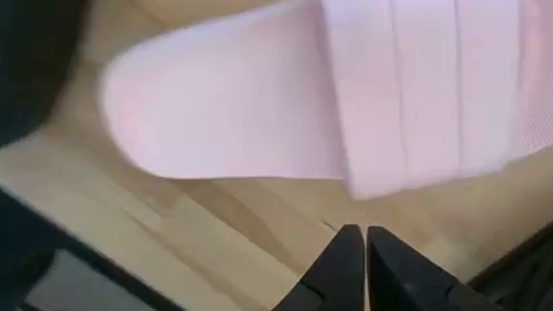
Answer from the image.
Question: What distance separates the point at <258, 94> from the camera (cm)? Digits only.
Answer: 23

Question: What distance separates the point at <248, 217> from the camera (cm)? Digits only.
Answer: 28

Question: What distance separates the point at <124, 22> from the camera (cm)? Digits only.
Answer: 24

Question: What distance separates the point at <73, 245> from the camera (cm)? Digits only.
Answer: 34

